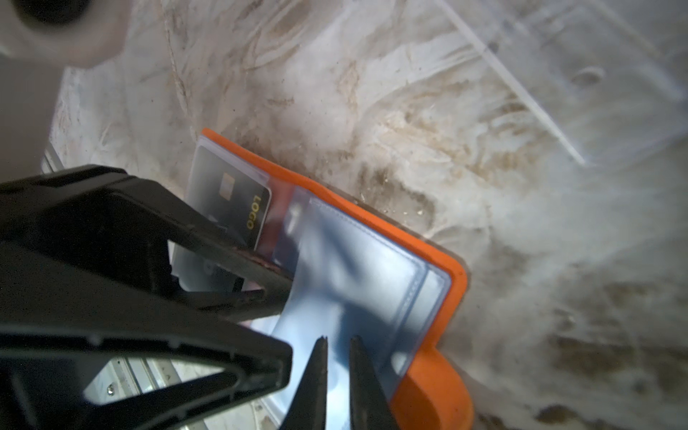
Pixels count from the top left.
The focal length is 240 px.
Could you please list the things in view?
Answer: Black gripper, orange-edged holder, dark card, clear plastic piece, marbled surface
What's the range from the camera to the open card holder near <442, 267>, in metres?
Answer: 0.082 m
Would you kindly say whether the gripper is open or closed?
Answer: The gripper looks partly open, with a gap between its fingertips.
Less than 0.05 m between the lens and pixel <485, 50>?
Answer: no
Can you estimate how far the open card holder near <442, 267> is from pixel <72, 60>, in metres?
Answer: 0.127 m
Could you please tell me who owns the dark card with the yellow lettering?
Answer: Can't tell from the photo
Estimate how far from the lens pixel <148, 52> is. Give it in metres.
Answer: 0.197 m
